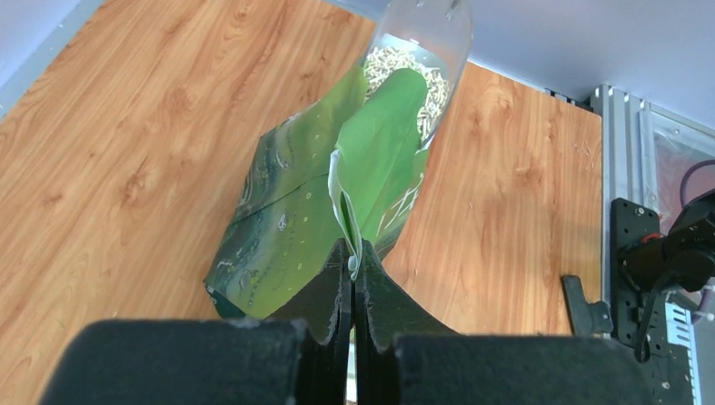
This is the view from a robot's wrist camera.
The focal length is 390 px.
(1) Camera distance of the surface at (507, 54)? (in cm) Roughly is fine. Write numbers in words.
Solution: Sixty-four centimetres
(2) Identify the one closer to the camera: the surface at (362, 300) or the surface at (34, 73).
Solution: The surface at (362, 300)
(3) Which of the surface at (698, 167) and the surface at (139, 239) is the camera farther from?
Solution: The surface at (698, 167)
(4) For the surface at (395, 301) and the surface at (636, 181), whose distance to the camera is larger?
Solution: The surface at (636, 181)
